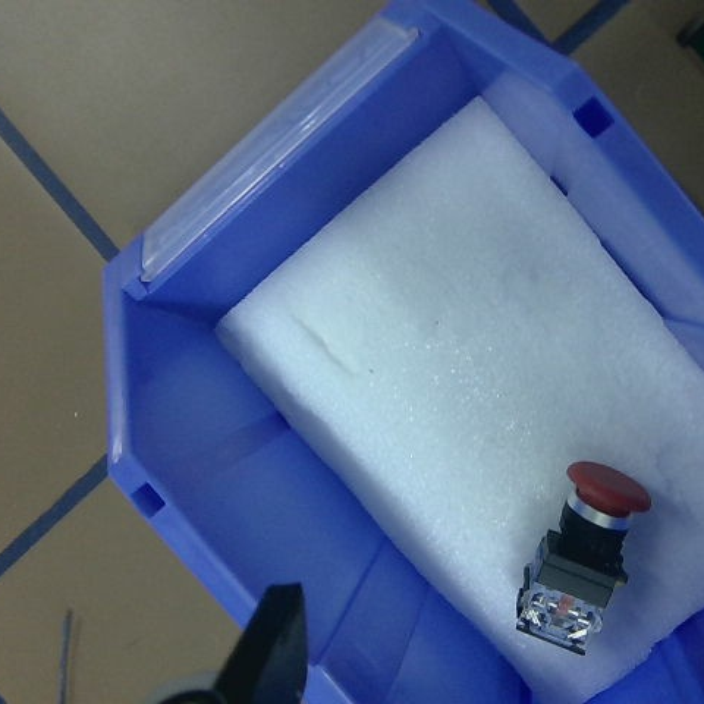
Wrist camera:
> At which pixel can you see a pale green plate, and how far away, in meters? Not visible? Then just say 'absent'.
absent
> Question for the scene: gripper goes 0.2 meters ahead in its facing direction — is the bin at (517, 651) still beyond it? Return a boolean. Not visible? Then just say 'absent'.
false
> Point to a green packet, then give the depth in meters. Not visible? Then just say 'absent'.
absent
